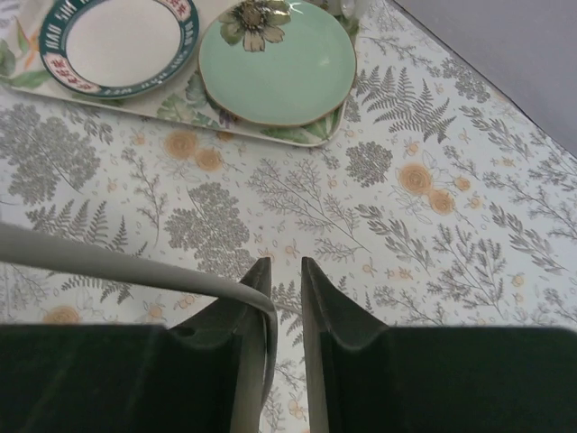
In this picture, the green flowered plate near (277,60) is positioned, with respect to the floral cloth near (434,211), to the left.
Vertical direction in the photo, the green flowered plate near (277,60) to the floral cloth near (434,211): down.
